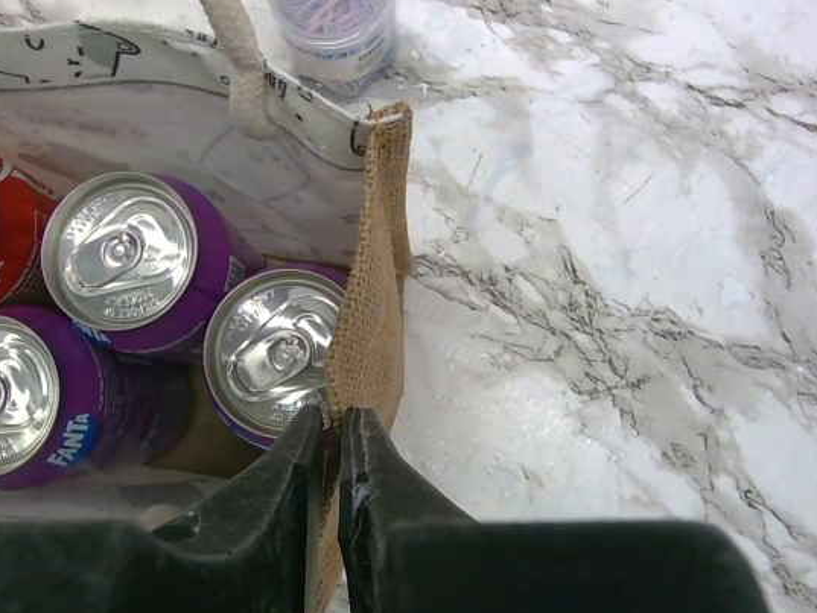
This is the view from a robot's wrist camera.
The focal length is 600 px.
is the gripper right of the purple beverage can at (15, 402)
yep
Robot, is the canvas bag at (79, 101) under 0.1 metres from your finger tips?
nope
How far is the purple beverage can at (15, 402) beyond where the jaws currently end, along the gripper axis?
1.2 inches
